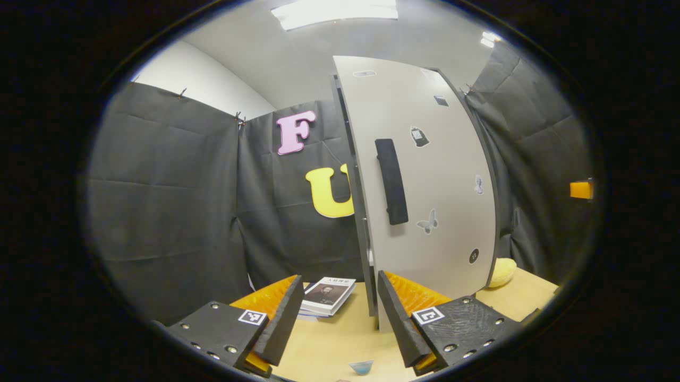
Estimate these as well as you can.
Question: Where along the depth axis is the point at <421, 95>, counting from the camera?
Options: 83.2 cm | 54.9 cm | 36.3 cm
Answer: 36.3 cm

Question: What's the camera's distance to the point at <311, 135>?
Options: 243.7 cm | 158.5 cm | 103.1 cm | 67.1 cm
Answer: 103.1 cm

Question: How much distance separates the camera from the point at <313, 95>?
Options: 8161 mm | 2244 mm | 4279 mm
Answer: 2244 mm

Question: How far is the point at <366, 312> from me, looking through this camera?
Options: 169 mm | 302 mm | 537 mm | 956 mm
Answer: 537 mm

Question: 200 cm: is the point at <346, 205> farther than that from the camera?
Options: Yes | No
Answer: No

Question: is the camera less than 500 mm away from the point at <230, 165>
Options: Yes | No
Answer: No

